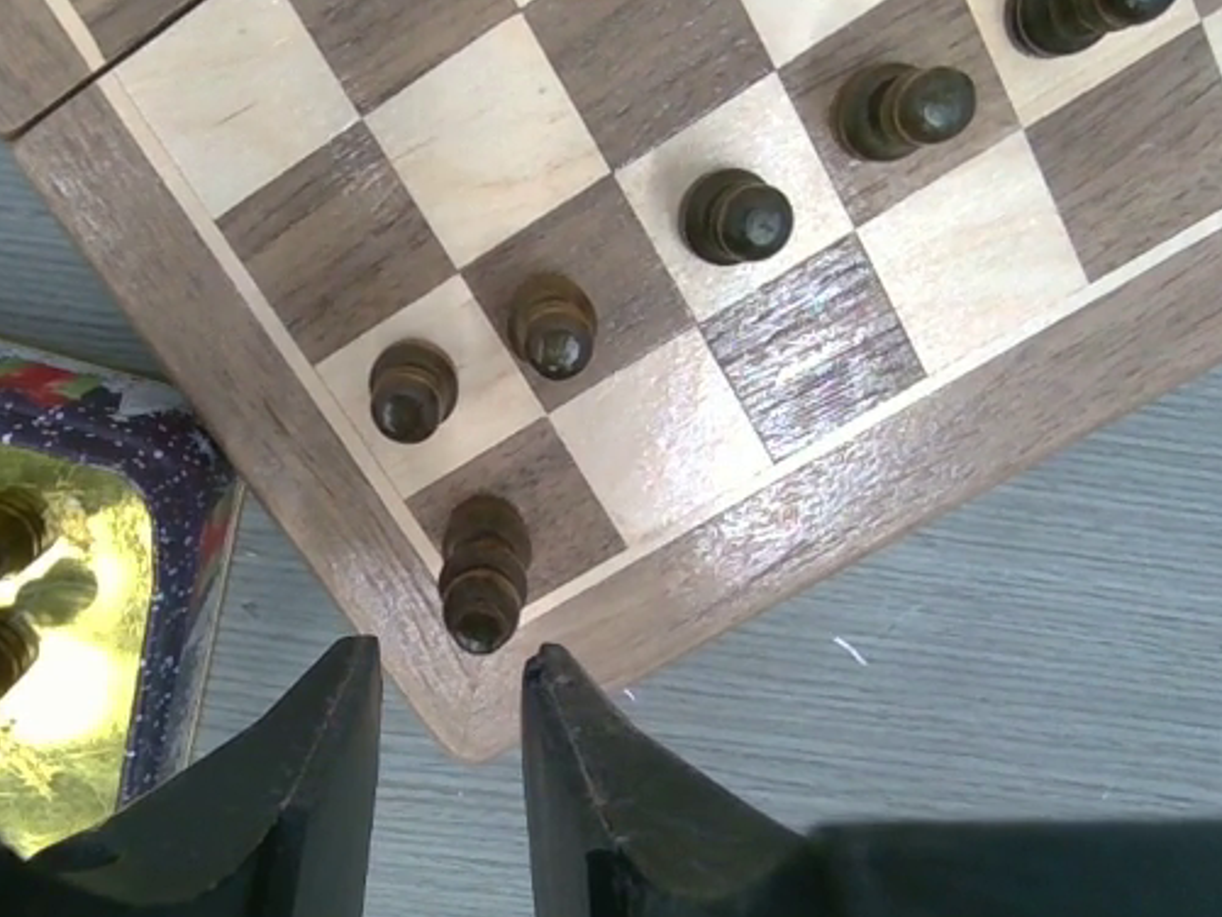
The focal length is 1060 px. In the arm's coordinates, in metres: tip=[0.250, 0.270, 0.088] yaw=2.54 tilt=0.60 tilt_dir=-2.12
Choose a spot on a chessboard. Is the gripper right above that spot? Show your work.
Chessboard: pixel (403, 123)
Going straight down, the gripper lands at: (450, 610)
Offset right in the image ≈ -0.008 m
Offset up in the image ≈ 0.077 m
Image right, in the arm's axes = (cos(yaw), sin(yaw)) = (cos(2.54), sin(2.54)) = (-0.824, 0.566)
Image up, in the arm's axes = (-sin(yaw), cos(yaw)) = (-0.566, -0.824)
Move = offset right * image right + offset up * image up = -0.008 * (-0.824, 0.566) + 0.077 * (-0.566, -0.824) = (-0.037, -0.068) m
Goal = tip + move = (0.250, 0.270) + (-0.037, -0.068) = (0.213, 0.202) m
Length of the move = sqrt((-0.037)^2 + (-0.068)^2) = 0.077 m
Lined up (within 0.02 m)? 0.077 >= 0.02, so no
